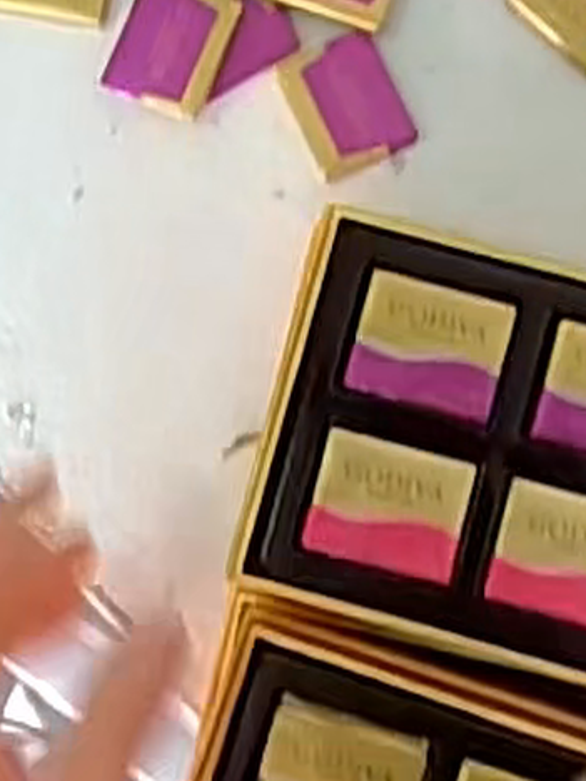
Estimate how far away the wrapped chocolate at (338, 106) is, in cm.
41.0
